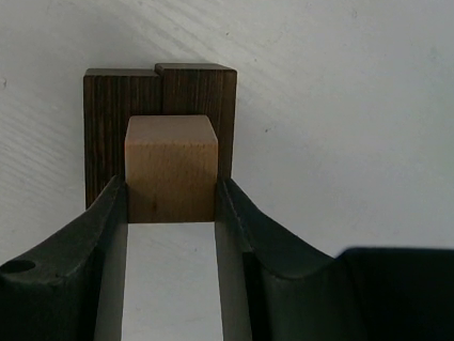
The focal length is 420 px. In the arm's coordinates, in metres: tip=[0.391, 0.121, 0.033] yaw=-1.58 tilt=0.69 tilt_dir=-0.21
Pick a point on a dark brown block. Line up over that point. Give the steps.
Dark brown block: pixel (116, 109)
Where the gripper would land: (175, 175)
Gap right in the image: about -0.020 m
Gap up in the image: about 0.022 m
Image right, in the arm's axes = (cos(yaw), sin(yaw)) = (cos(-1.58), sin(-1.58)) = (-0.009, -1.000)
Image up, in the arm's axes = (-sin(yaw), cos(yaw)) = (1.000, -0.009)
Move = gap right * image right + gap up * image up = -0.020 * (-0.009, -1.000) + 0.022 * (1.000, -0.009) = (0.022, 0.020) m
Target = tip + move = (0.391, 0.121) + (0.022, 0.020) = (0.413, 0.141) m
Distance to move = sqrt(0.022^2 + 0.020^2) = 0.030 m
Lined up before the move (within 0.02 m)? 0.030 >= 0.02, so no
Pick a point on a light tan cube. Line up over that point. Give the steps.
Light tan cube: pixel (171, 167)
Where the gripper would land: (175, 175)
Gap right in the image: about -0.004 m
Gap up in the image: about 0.009 m
Image right, in the arm's axes = (cos(yaw), sin(yaw)) = (cos(-1.58), sin(-1.58)) = (-0.009, -1.000)
Image up, in the arm's axes = (-sin(yaw), cos(yaw)) = (1.000, -0.009)
Move = gap right * image right + gap up * image up = -0.004 * (-0.009, -1.000) + 0.009 * (1.000, -0.009) = (0.009, 0.004) m
Target = tip + move = (0.391, 0.121) + (0.009, 0.004) = (0.400, 0.125) m
Distance to move = sqrt(0.009^2 + 0.004^2) = 0.010 m
Lined up before the move (within 0.02 m)? 0.010 < 0.02, so yes
